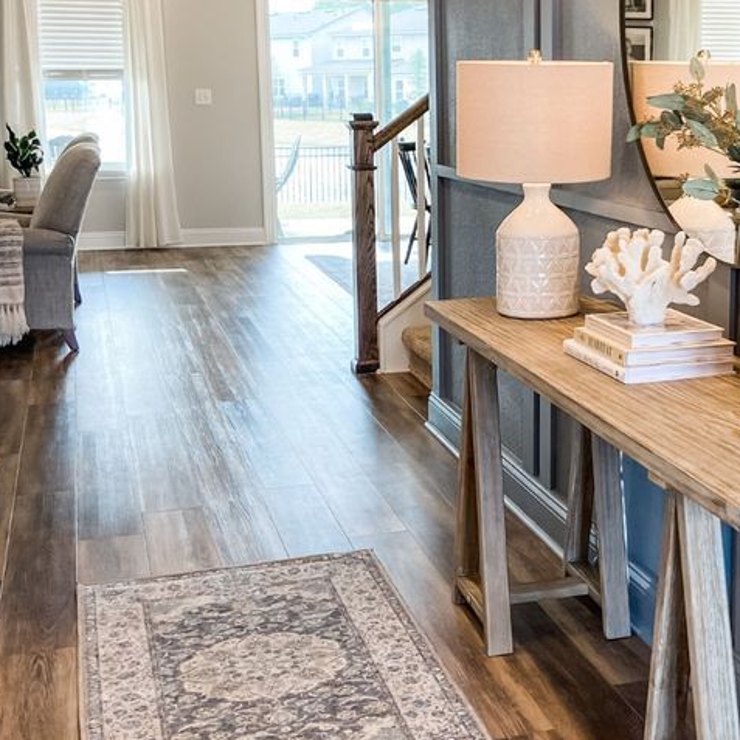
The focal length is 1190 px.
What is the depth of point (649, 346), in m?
2.053
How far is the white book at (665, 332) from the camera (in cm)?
207.8
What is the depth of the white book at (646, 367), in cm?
205.3
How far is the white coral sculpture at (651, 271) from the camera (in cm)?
210.5
